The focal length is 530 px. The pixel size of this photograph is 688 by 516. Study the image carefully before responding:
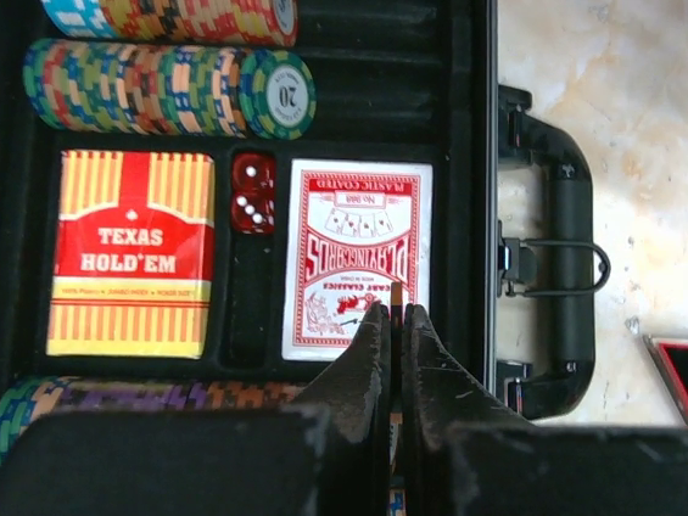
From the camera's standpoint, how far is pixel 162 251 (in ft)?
0.792

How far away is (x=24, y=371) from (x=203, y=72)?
0.483ft

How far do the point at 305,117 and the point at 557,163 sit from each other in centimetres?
12.4

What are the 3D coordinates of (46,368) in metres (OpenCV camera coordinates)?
(-0.126, 0.047, 0.239)

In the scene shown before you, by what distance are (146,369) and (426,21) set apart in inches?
8.41

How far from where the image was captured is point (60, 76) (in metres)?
0.233

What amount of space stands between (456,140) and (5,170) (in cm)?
19.1

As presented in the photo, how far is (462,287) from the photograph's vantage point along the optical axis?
0.731 ft

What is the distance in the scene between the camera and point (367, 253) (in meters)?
0.240

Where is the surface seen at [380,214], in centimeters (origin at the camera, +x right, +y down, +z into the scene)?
(1.7, -2.0, 24.1)

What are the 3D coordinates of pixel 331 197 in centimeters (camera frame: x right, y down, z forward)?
(-0.5, -2.8, 24.3)

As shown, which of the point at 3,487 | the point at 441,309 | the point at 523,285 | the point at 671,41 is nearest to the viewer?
the point at 3,487

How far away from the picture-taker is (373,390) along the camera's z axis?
0.285ft

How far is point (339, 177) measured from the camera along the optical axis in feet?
0.799

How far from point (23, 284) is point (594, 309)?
25.6 centimetres

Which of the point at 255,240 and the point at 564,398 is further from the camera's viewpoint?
the point at 255,240

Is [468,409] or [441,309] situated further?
[441,309]

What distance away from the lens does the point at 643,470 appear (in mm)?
30

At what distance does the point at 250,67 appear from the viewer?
23.4 cm

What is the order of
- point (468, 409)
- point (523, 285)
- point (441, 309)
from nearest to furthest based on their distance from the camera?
1. point (468, 409)
2. point (441, 309)
3. point (523, 285)

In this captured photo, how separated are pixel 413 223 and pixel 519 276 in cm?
5.5

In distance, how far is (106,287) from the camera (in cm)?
24.1

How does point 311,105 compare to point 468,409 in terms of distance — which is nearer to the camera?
point 468,409
